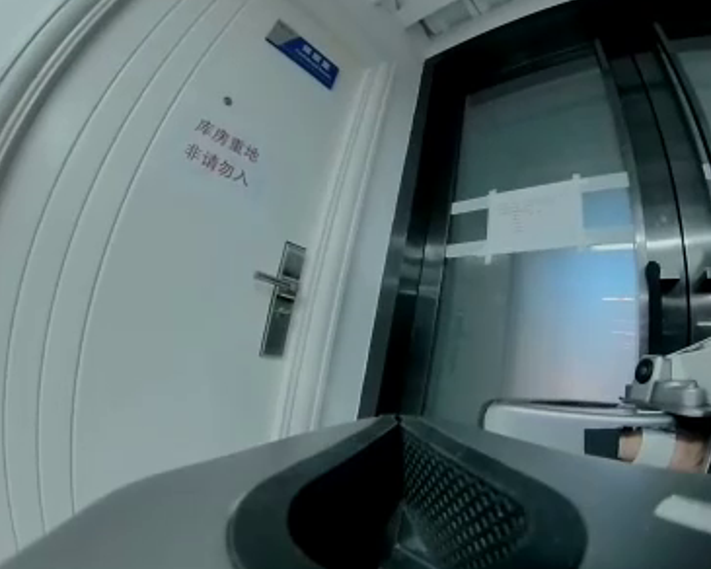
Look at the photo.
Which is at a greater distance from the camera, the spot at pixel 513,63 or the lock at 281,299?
The spot at pixel 513,63
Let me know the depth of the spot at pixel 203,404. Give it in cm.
67.8 cm
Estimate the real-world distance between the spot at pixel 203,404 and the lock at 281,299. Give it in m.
0.348 m
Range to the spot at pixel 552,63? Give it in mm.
966 mm
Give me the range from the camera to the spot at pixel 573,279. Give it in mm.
729 mm
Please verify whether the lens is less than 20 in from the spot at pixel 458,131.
Nope
